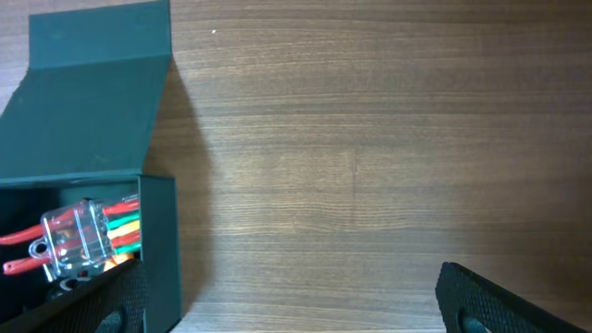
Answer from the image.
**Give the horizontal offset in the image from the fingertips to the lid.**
Left: 25.6 centimeters

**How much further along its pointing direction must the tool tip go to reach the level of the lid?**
27.1 centimeters

